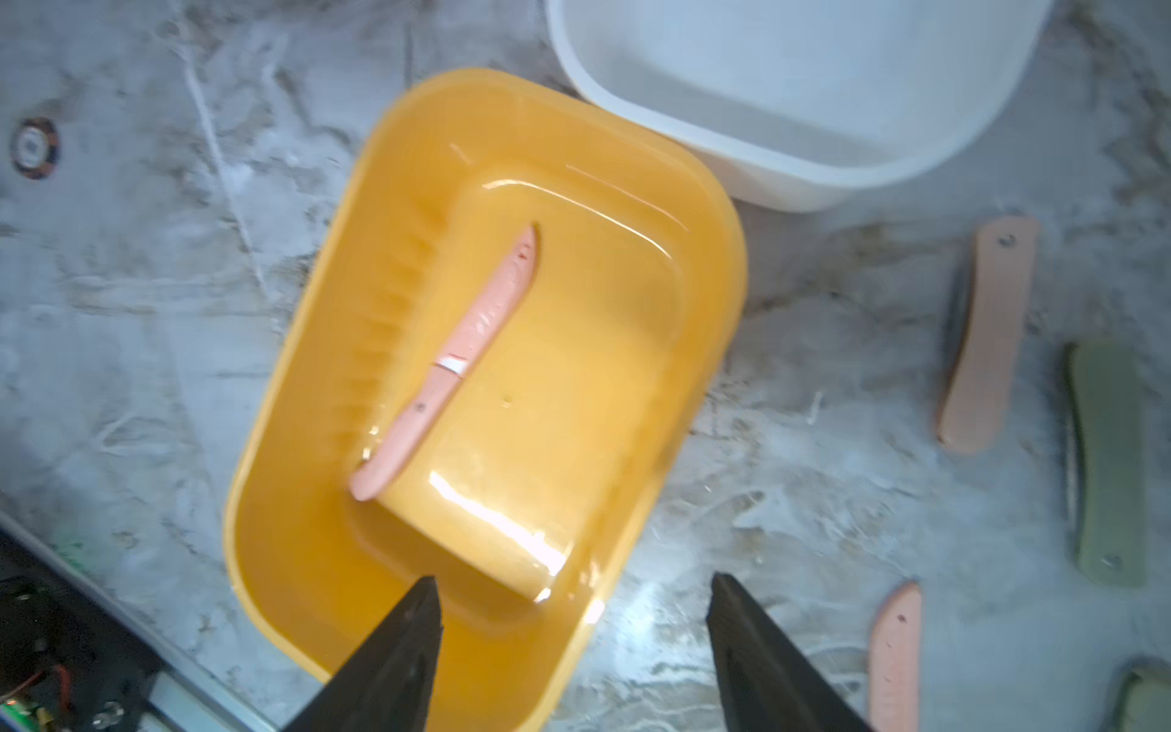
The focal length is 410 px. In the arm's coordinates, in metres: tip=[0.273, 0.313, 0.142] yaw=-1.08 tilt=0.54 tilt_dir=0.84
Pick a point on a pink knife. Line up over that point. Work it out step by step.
Pink knife: pixel (506, 288)
Where the gripper would land: (625, 482)
Gap right in the image: about -0.062 m
Gap up in the image: about 0.093 m
Image right, in the arm's axes = (cos(yaw), sin(yaw)) = (cos(-1.08), sin(-1.08)) = (0.471, -0.882)
Image up, in the arm's axes = (-sin(yaw), cos(yaw)) = (0.882, 0.471)
Move = gap right * image right + gap up * image up = -0.062 * (0.471, -0.882) + 0.093 * (0.882, 0.471) = (0.053, 0.098) m
Goal = tip + move = (0.273, 0.313) + (0.053, 0.098) = (0.326, 0.411) m
Length of the move = sqrt(0.053^2 + 0.098^2) = 0.111 m
Lined up before moving (within 0.02 m)? 0.111 >= 0.02, so no
